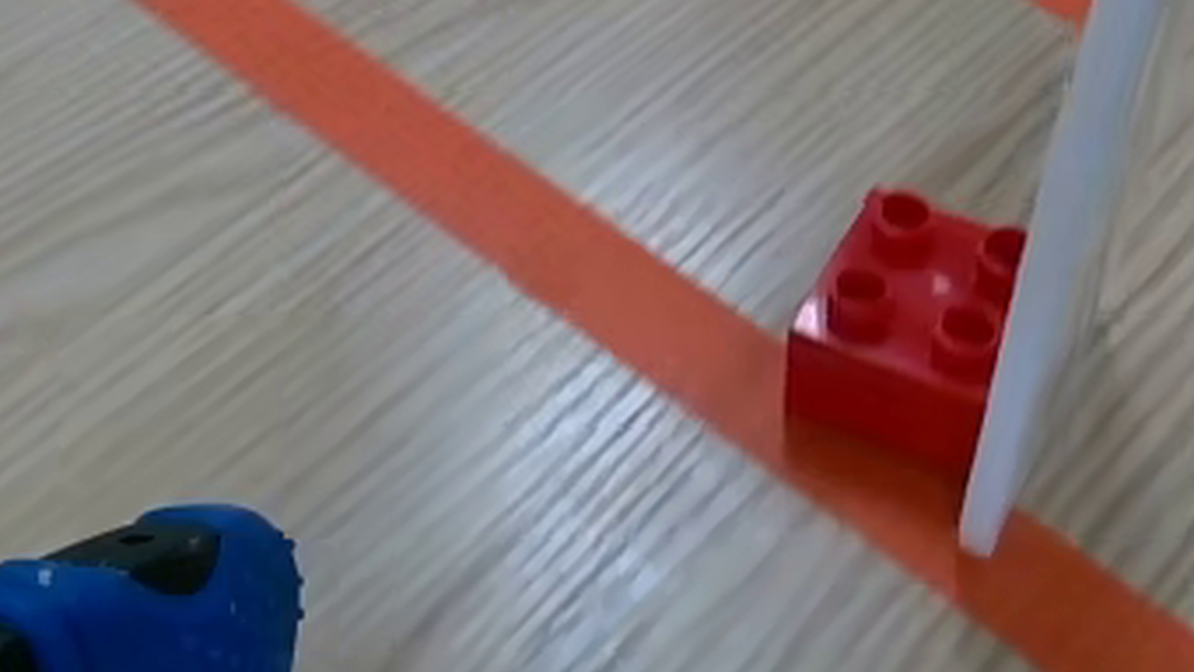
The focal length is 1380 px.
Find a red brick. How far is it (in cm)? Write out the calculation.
Pixel: (915, 327)
Edge pixels: (865, 439), (944, 211)
Size in the image = √((944 − 865)² + (439 − 211)²) = 241 px
Actual size ≈ 3.6 cm
Depth = focal length × actual size ÷ size in the image = 1380 × 3.6 ÷ 241 = 20.6 cm
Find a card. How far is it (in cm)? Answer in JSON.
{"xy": [1139, 33], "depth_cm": 13.1}
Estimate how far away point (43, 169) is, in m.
0.227
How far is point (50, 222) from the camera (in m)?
0.221
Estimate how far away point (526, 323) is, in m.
0.215
